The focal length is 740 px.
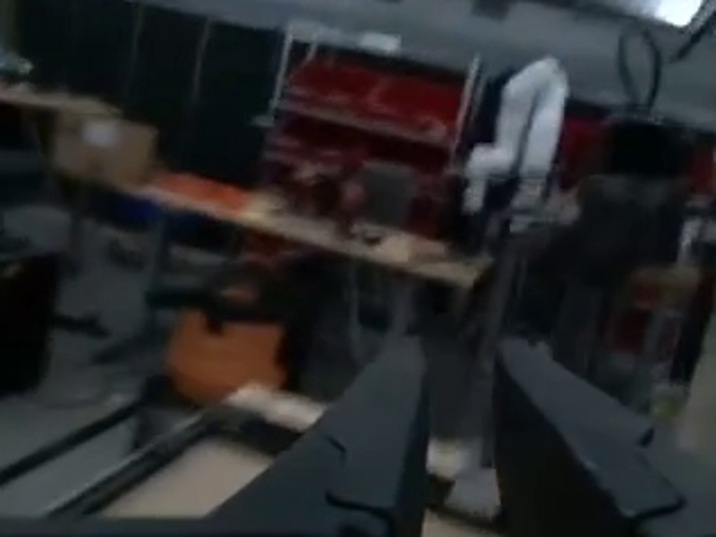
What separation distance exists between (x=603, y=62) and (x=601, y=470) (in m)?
4.612

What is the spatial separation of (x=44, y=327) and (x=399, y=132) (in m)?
2.039

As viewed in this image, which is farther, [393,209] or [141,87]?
[141,87]

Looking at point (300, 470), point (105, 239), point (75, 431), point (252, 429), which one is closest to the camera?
point (300, 470)

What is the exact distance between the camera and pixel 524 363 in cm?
9.5

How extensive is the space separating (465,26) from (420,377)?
4.600 metres

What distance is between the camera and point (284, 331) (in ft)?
9.522

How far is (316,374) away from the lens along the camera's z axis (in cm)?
329.3

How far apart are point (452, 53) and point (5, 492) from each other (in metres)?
3.360

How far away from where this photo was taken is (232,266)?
3.093 meters

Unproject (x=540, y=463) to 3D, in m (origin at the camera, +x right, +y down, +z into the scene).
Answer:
(0.021, 0.022, 0.083)

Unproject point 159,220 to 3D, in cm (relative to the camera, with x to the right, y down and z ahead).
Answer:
(-91.4, -22.3, 347.0)

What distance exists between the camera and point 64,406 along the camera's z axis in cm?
277.8

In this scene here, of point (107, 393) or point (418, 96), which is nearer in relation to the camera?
point (107, 393)

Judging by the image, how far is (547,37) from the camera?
431.1cm

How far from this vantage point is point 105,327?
3619 mm

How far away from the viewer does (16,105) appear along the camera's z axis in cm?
347.7

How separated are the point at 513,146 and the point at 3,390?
204.9cm

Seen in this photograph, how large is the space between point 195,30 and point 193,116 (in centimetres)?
50.2

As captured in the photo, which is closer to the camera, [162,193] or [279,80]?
[162,193]

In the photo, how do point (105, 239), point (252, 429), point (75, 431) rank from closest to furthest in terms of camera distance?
1. point (252, 429)
2. point (75, 431)
3. point (105, 239)

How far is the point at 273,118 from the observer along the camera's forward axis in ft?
13.787

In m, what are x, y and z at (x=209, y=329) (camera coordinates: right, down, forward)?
(-0.558, 0.231, 2.836)
